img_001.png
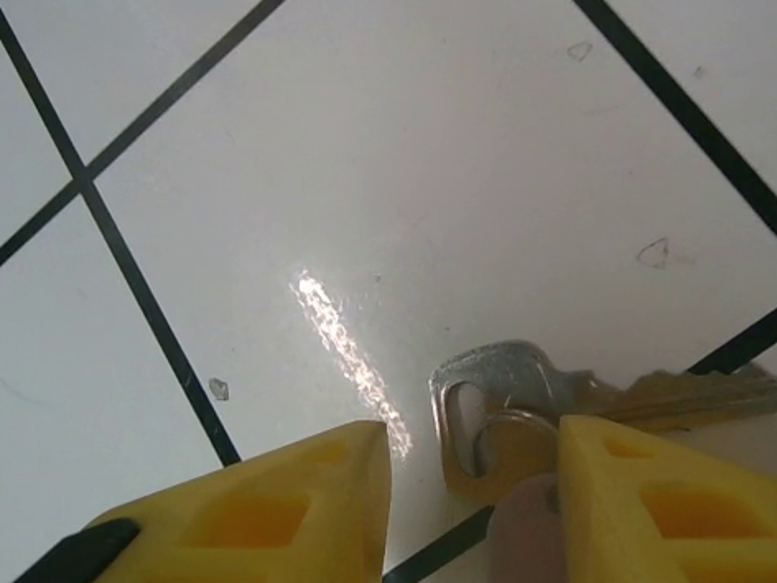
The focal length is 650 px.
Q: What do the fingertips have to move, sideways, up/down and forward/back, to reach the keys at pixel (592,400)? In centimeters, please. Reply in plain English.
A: Approximately 1.8 cm right, 0.1 cm up and 0.9 cm forward.
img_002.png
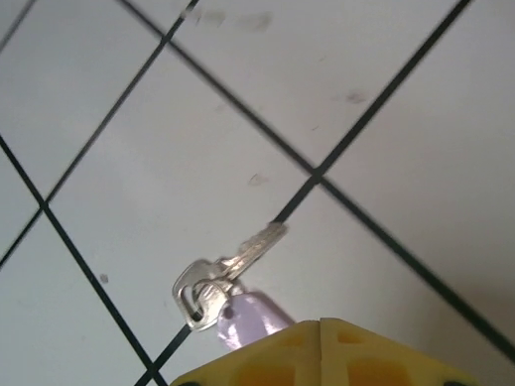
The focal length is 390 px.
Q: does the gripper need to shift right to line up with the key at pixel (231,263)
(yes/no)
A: no
